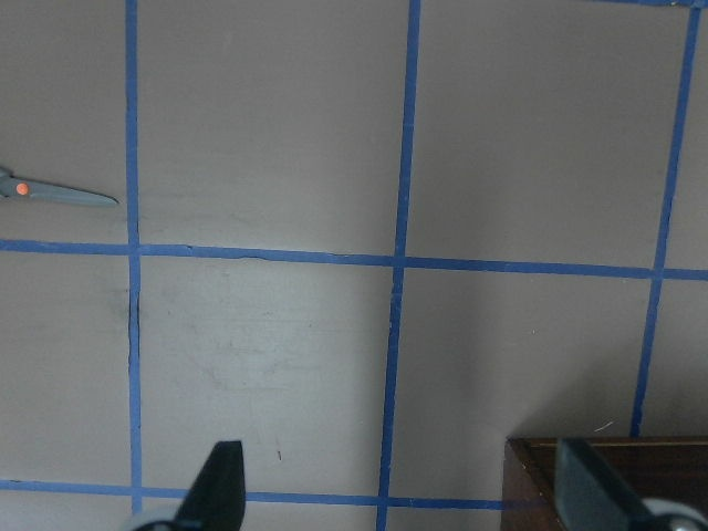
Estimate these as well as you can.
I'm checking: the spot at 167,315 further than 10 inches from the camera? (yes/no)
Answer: yes
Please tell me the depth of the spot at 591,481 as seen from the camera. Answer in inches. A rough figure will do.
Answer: 5 inches
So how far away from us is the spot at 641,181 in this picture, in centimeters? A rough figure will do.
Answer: 46 centimeters
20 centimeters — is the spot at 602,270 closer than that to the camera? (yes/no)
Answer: no
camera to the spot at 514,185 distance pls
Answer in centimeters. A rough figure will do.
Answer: 46 centimeters
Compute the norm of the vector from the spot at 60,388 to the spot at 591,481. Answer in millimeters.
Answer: 501 millimeters
